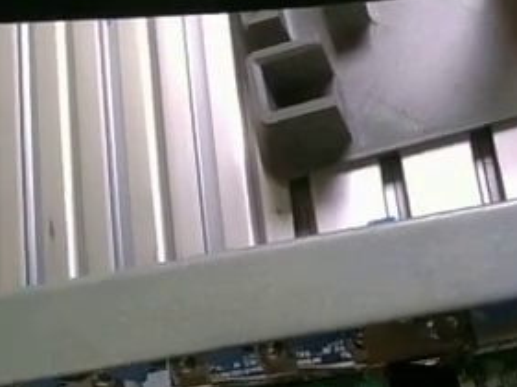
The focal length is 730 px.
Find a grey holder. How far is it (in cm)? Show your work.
Position in the image: (298, 118)
Edges: (253, 118), (337, 96)
Apparent size = sqrt((337 - 253)^2 + (118 - 96)^2) = 87 px
Actual size ≈ 3.3 cm
Distance from the camera = focal length * actual size / apparent size = 730 * 3.3 / 87 = 27.7 cm
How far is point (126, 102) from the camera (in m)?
0.327
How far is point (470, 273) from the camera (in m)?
0.120
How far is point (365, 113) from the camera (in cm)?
30.7
